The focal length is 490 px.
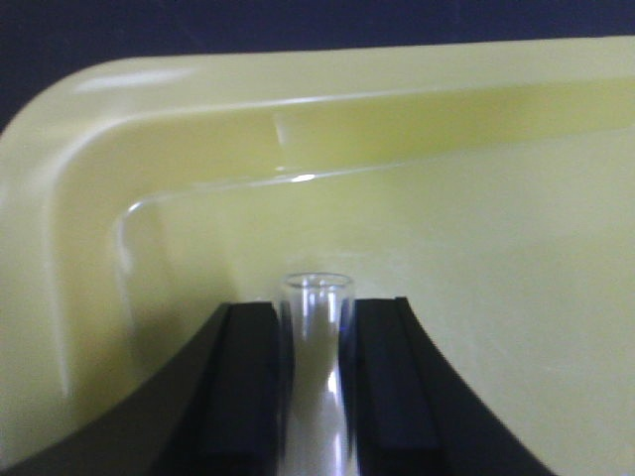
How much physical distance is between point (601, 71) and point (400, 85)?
0.07 m

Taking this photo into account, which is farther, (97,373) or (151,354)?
(151,354)

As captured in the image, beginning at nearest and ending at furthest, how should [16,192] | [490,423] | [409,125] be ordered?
[490,423] < [16,192] < [409,125]

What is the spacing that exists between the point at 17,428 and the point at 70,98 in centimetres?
6.8

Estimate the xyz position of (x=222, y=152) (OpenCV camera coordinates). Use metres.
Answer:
(-0.024, -0.018, 0.134)

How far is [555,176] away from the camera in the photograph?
0.18 meters

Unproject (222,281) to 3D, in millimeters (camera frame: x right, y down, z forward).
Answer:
(-25, 18, 141)

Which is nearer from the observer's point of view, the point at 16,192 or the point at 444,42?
the point at 16,192

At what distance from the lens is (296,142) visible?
0.465 ft

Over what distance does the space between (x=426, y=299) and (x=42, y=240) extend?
0.367ft

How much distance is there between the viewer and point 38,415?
0.10 metres

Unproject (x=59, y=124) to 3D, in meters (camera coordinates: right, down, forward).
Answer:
(-0.054, -0.020, 0.105)

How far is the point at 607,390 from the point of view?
0.570ft

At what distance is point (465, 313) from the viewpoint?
163 mm

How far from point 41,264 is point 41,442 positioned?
0.112ft

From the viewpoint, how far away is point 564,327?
0.17 metres

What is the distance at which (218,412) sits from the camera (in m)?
0.07

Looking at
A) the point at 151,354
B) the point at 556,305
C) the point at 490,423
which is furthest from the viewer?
the point at 556,305

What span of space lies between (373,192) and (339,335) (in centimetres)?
6.6

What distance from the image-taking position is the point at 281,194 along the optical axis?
150 millimetres

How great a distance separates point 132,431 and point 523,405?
5.54 inches

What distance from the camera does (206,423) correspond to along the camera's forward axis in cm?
7.0

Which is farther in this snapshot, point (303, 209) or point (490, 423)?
point (303, 209)
